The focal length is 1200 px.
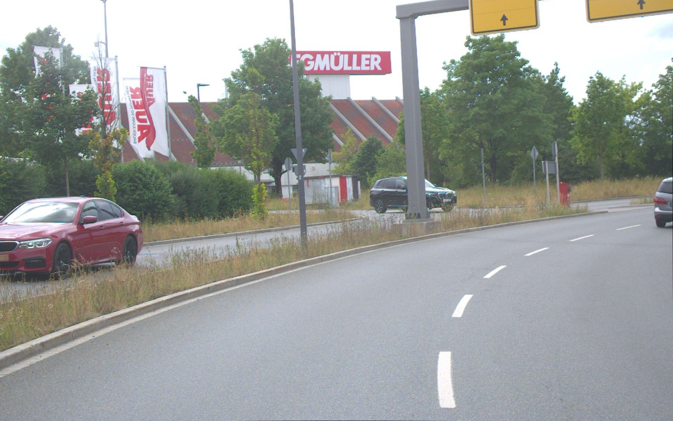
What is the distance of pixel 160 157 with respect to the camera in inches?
2016

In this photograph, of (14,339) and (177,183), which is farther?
(177,183)

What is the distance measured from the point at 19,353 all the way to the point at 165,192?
37.1 m

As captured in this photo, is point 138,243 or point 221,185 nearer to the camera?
point 138,243

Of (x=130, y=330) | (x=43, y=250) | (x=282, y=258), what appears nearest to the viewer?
(x=130, y=330)

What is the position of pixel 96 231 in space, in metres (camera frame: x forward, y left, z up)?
(22.57, 4.46, -0.46)

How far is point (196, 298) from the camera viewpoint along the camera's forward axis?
53.6ft

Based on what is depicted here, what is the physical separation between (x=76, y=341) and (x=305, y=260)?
1172 centimetres

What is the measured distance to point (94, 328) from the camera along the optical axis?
1251 centimetres

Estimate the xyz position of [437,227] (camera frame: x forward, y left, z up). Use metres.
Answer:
(34.61, -2.99, -0.61)

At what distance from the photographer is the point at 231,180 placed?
172ft

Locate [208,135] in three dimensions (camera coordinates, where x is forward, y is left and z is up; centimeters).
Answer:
(5806, 610, 337)

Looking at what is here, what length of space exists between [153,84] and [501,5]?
2480cm

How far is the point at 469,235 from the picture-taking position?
111 ft

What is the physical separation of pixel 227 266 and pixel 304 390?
1082 cm

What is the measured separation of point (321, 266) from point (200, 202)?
27.9 metres

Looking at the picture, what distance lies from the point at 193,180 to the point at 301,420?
42.0 meters

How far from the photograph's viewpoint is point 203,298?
55.1ft

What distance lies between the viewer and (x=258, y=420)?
26.5 ft

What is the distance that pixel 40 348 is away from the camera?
432 inches

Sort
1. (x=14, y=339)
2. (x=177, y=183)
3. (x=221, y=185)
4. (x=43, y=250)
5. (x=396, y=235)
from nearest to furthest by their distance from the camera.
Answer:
(x=14, y=339) < (x=43, y=250) < (x=396, y=235) < (x=177, y=183) < (x=221, y=185)

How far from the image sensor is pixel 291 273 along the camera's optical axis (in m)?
21.2

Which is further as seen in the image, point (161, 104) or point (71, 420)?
point (161, 104)
